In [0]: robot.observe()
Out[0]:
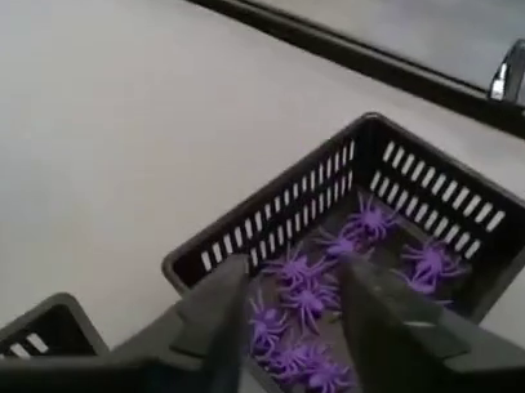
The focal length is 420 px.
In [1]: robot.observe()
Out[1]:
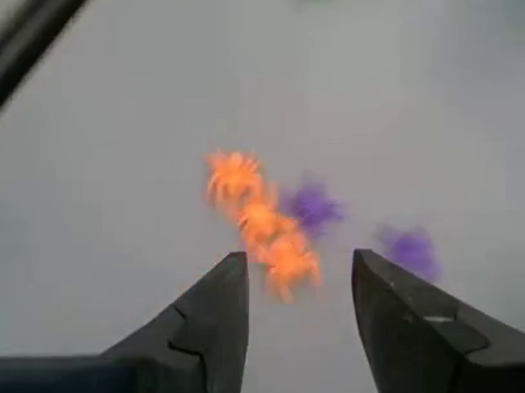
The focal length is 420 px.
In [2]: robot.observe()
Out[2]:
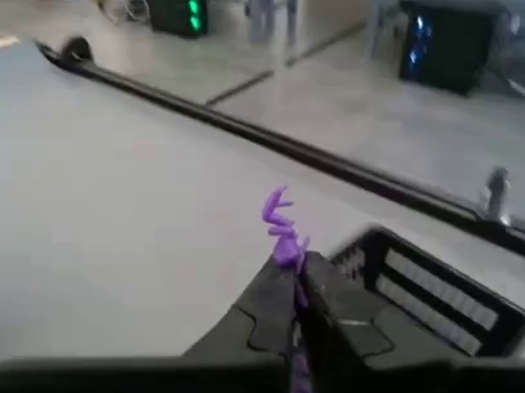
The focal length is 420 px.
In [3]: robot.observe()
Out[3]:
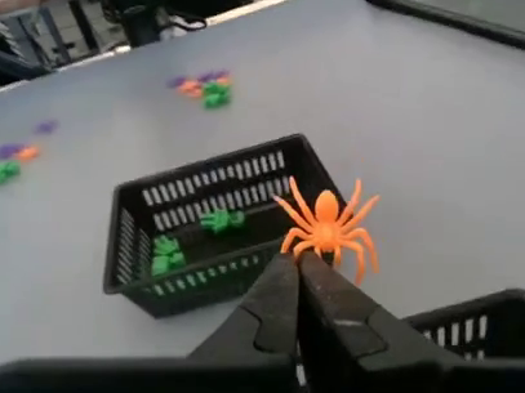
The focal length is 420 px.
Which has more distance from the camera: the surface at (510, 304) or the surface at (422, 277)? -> Comparing the surface at (422, 277) with the surface at (510, 304), the object at greater depth is the surface at (422, 277).
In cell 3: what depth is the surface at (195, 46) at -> Looking through the camera, the surface at (195, 46) is about 27.5 inches away.
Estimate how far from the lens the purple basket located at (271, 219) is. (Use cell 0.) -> The camera sees the purple basket located at (271, 219) at a depth of 8.8 inches.
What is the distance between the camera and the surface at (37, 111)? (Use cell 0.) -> The distance between the camera and the surface at (37, 111) comes out to 13.2 inches.
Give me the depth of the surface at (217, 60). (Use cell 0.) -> The depth at the surface at (217, 60) is 15.0 inches.
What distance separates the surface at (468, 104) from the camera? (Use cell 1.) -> From the look of it, the surface at (468, 104) is 10.4 inches from the camera.
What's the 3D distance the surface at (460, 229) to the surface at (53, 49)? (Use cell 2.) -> Straight-line distance, the surface at (460, 229) to the surface at (53, 49): 26.5 inches.
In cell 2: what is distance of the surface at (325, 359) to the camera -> The camera is separated from the surface at (325, 359) by 3.2 inches.
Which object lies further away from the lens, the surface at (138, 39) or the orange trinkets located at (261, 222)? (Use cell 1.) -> Comparing the surface at (138, 39) with the orange trinkets located at (261, 222), the object at greater depth is the surface at (138, 39).
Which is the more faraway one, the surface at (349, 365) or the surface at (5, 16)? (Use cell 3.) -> Comparing the surface at (5, 16) and the surface at (349, 365), the more distant object is the surface at (5, 16).
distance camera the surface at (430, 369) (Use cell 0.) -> The surface at (430, 369) is at a depth of 2.5 inches.
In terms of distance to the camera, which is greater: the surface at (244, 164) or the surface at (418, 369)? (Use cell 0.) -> In terms of distance to the camera, between the surface at (244, 164) and the surface at (418, 369) the larger belongs to the surface at (244, 164).
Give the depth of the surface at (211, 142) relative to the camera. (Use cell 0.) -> In camera coordinates, the surface at (211, 142) has a depth of 12.5 inches.
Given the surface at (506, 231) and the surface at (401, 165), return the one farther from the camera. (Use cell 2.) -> Of the surface at (506, 231) and the surface at (401, 165), the more distant from the viewpoint is the surface at (401, 165).
